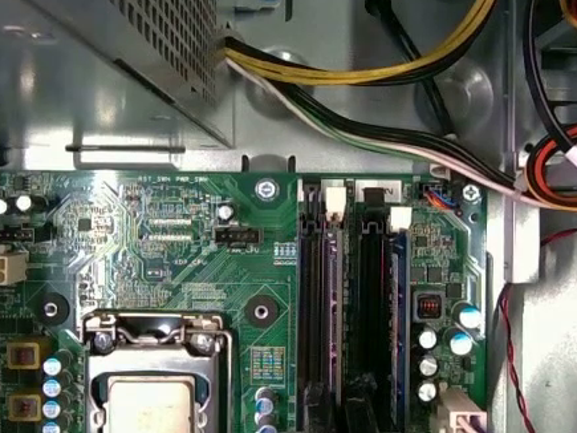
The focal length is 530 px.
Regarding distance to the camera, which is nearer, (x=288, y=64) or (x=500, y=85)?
(x=288, y=64)

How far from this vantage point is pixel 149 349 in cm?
18.5

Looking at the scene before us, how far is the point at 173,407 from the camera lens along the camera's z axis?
0.606 feet

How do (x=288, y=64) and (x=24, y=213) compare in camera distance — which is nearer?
(x=288, y=64)

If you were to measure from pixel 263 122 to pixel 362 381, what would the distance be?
0.320 ft

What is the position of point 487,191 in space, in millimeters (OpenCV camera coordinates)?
(73, -9, 189)

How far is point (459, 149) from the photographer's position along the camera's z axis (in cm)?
17.9

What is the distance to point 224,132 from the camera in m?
0.171

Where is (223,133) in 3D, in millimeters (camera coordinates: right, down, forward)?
(-21, -27, 169)

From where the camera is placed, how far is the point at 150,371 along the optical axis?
186 millimetres

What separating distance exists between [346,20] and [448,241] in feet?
0.295

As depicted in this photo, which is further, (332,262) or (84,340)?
(84,340)

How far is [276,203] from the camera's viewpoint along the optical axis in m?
0.187

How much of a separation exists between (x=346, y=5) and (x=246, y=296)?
0.114m

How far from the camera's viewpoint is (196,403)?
0.185 metres

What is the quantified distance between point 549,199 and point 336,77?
7.9cm

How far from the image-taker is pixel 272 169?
0.639 ft

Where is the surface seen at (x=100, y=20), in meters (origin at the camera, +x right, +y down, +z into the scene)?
(-0.024, -0.025, 0.067)

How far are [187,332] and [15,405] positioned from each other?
0.064m

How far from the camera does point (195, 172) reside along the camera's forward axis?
18.9 centimetres
